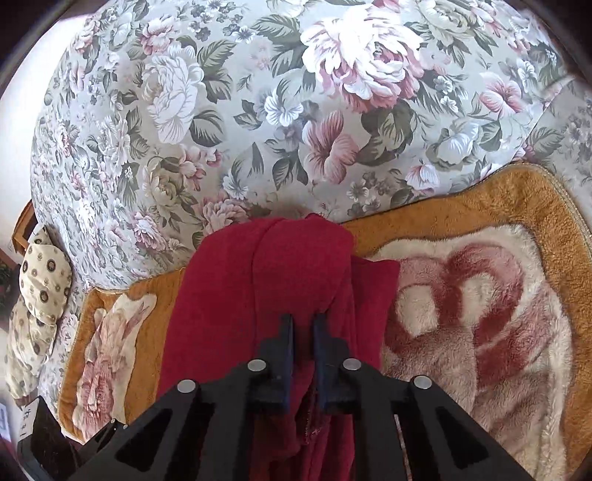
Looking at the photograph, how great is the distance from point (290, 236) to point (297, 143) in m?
0.107

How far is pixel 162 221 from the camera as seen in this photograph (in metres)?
0.288

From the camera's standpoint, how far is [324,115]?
7.09 inches

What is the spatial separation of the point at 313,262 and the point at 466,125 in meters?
0.197

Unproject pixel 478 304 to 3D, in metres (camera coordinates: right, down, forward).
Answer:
(0.134, 0.031, 0.129)

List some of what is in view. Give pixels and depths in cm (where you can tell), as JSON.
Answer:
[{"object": "red garment", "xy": [296, 274], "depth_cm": 13.9}, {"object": "blanket", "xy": [481, 315], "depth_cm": 12.4}, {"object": "spotted cushion", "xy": [41, 289]}]

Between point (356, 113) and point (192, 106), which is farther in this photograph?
point (192, 106)

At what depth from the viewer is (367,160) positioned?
196 millimetres

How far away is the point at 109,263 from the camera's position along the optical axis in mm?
396

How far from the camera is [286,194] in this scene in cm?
23.7

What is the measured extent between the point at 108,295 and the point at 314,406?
0.674 metres

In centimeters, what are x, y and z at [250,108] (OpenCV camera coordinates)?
(-4.9, -15.7, 19.1)

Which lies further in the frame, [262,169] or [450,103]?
[262,169]

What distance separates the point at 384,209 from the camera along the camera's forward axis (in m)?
0.229

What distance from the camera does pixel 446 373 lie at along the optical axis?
117 millimetres

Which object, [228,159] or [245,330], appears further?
[228,159]

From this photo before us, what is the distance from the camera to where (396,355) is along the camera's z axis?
142 millimetres

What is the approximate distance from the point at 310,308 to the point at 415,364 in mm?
87
